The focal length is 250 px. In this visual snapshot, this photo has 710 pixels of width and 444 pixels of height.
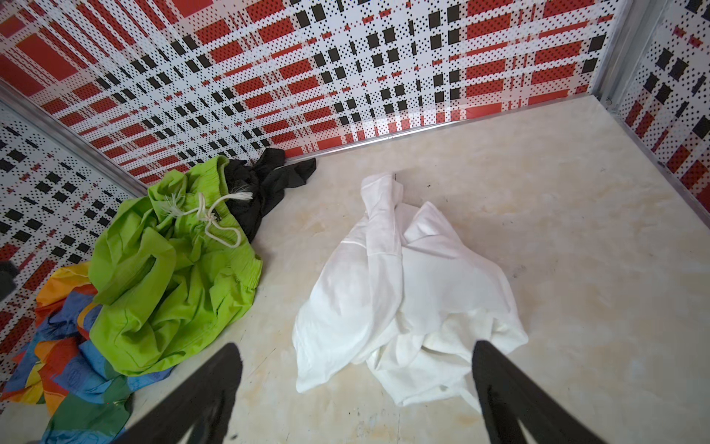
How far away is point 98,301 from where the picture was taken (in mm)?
338

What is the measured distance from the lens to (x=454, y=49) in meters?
0.459

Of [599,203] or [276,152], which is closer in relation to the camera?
[599,203]

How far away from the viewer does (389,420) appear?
0.276 m

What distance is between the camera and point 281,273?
0.438m

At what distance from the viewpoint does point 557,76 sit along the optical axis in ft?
1.512

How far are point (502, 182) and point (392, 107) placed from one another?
0.286 meters

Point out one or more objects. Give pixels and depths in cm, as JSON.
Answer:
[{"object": "green garment", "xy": [173, 288], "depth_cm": 40.9}]

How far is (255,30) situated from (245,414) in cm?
58.1

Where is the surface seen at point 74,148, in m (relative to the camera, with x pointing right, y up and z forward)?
(-0.750, 0.169, 0.658)

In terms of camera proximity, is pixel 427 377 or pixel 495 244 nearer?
pixel 427 377

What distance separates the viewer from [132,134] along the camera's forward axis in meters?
0.653

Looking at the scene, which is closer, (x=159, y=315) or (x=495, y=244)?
(x=495, y=244)

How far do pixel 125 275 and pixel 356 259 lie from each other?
13.62 inches

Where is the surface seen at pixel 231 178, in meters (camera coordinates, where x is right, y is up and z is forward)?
(-0.271, 0.077, 0.531)

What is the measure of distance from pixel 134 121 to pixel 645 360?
3.241 feet

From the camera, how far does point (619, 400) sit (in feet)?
0.755

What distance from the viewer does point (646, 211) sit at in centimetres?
31.0
